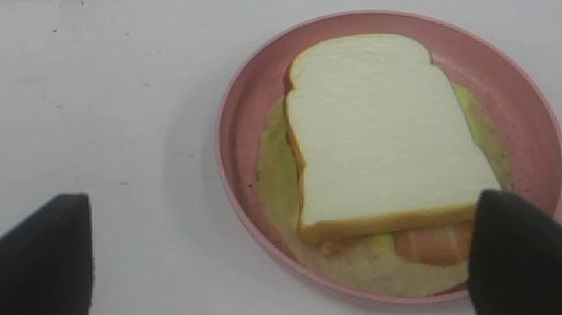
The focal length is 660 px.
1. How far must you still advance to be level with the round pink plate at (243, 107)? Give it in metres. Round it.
0.30 metres
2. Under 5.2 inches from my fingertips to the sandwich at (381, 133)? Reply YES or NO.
NO
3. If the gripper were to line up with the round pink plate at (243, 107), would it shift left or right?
Left
